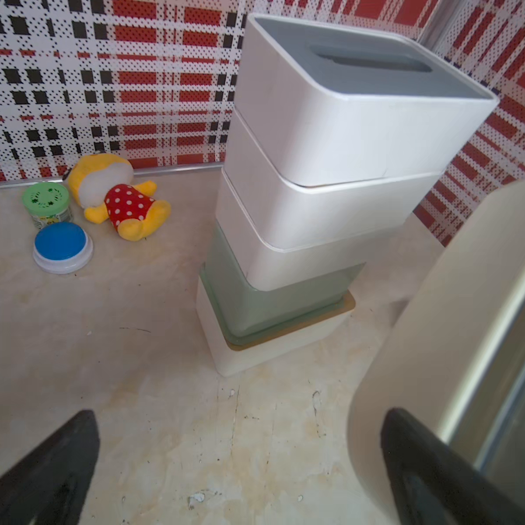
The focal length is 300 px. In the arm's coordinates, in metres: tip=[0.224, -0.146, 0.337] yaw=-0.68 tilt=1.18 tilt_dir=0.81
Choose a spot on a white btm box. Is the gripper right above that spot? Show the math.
White btm box: pixel (353, 106)
Going straight down, the gripper lands at: (183, 500)
Error right in the picture: about 0.058 m
Error up in the picture: about 0.150 m
Picture right, in the arm's axes = (cos(yaw), sin(yaw)) = (cos(-0.68), sin(-0.68)) = (0.778, -0.629)
Picture up, in the arm's axes = (-sin(yaw), cos(yaw)) = (0.629, 0.778)
Move = error right * picture right + error up * picture up = 0.058 * (0.778, -0.629) + 0.150 * (0.629, 0.778) = (0.139, 0.080) m
New position = tip + move = (0.224, -0.146) + (0.139, 0.080) = (0.363, -0.066) m
Distance to move = sqrt(0.139^2 + 0.080^2) = 0.160 m
Lined up (within 0.02 m)? 0.160 >= 0.02, so no
